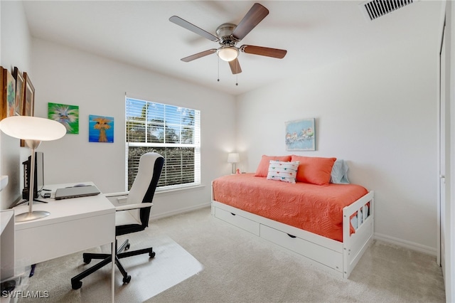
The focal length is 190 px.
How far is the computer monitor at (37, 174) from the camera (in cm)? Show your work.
Opposite edges: (36, 151), (36, 200)
Actual size ~ 38.9 cm
Size in the image = 200 - 151 = 49 px
Distance from the camera = focal length * actual size / size in the image = 190 * 38.9 / 49 = 150.8 cm
